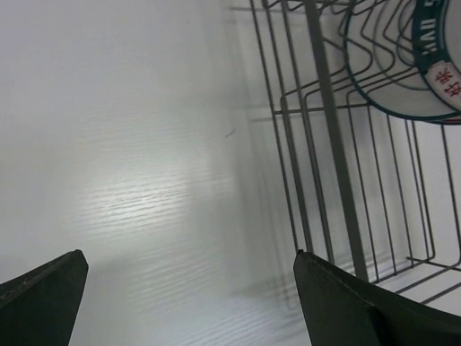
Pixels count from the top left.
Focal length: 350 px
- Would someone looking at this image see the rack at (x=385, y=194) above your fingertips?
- Yes.
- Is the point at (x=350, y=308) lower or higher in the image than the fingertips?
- The point at (x=350, y=308) is lower in the image.
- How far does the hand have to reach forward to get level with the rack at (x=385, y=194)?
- The rack at (x=385, y=194) is 20.4 cm ahead.
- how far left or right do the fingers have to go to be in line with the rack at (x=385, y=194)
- From here, 22.4 cm right.
